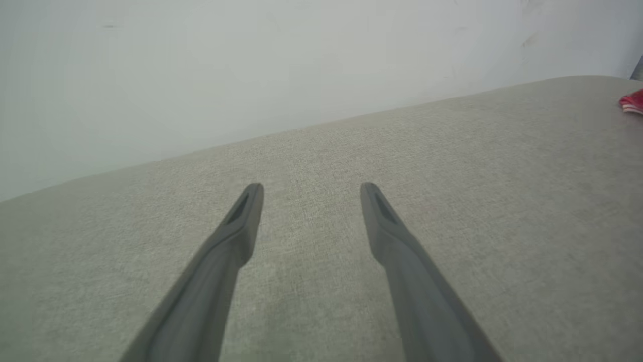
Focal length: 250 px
**Looking at this photo, is the spot at pixel (x=125, y=128) farther from the camera than the spot at pixel (x=531, y=127)?**
Yep.

**Estimate the real-world distance between the spot at pixel (x=417, y=198) and the spot at pixel (x=199, y=295). (in mm) No need to be exact.**
163mm.

**I want to know how far the spot at pixel (x=375, y=293) is from the camera. (in mm) No need to be exact.**
133mm.

**ok so the spot at pixel (x=199, y=295) and the spot at pixel (x=302, y=160), which one is further away from the camera in this shot**
The spot at pixel (x=302, y=160).

**For this image, determine the depth of the spot at pixel (x=272, y=181). (in mm) No need to be exact.**
229mm.

**How much distance lies between the spot at pixel (x=375, y=293) and the spot at pixel (x=125, y=128), point to point? (in mm) No need to be exact.**
543mm.

**Under 100mm from the camera, the spot at pixel (x=417, y=198)?**
Nope.

